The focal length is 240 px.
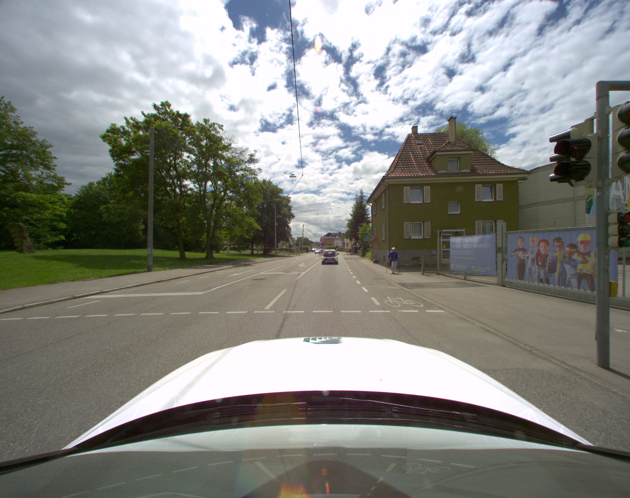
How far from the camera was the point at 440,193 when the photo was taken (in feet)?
60.0

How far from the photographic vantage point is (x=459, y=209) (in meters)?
18.3

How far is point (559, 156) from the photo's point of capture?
322cm

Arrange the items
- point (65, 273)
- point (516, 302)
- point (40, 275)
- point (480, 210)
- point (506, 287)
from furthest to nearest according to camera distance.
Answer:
point (480, 210), point (65, 273), point (40, 275), point (506, 287), point (516, 302)

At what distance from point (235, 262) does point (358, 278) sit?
1871cm

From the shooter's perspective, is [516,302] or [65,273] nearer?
[516,302]

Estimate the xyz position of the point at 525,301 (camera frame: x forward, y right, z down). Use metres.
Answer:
(6.51, 5.68, 1.46)

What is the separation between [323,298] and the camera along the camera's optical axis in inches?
292

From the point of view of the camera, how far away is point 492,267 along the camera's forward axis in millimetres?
9389

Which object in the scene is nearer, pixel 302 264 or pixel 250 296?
pixel 250 296

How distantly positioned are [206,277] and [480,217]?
65.7 ft

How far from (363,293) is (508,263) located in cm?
564

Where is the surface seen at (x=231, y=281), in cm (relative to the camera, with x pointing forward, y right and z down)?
(1202, -449, 169)

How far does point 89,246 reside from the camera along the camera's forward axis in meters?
41.2

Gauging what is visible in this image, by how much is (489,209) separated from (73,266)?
30145 millimetres

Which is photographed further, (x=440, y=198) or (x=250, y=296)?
(x=440, y=198)

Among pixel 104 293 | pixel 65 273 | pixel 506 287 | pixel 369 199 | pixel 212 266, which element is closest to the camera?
pixel 506 287

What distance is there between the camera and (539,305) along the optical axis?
6.08 metres

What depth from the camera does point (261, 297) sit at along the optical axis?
7.55 m

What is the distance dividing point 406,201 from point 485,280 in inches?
381

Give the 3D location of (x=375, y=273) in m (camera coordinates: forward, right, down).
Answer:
(14.47, 3.44, 1.58)

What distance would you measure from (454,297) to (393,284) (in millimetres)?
3190

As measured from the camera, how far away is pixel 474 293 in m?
7.82
